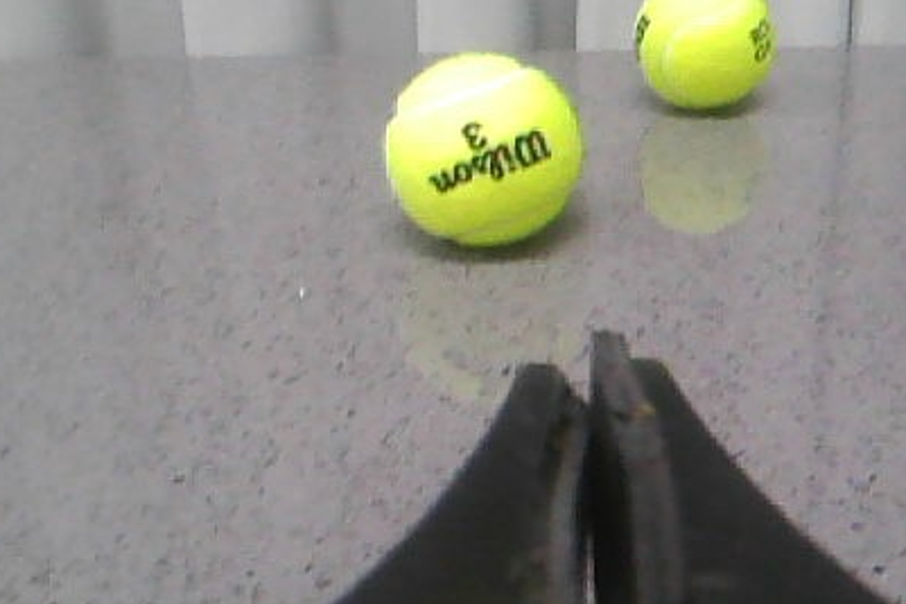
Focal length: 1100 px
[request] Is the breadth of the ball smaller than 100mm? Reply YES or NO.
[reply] YES.
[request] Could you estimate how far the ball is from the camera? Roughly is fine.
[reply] 373mm.
